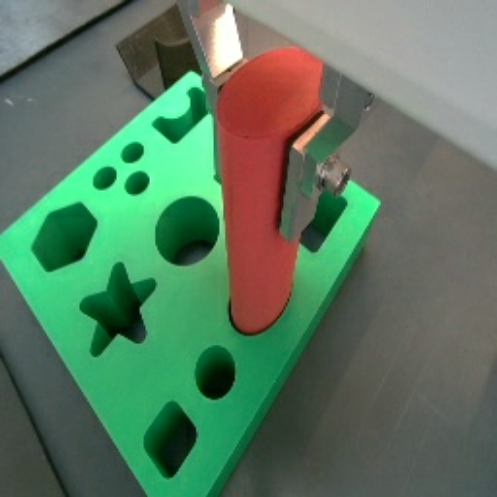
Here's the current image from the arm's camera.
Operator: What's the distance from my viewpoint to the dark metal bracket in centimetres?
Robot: 33
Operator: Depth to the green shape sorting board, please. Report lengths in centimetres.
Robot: 24
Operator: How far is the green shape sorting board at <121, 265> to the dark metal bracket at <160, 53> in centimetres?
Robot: 20
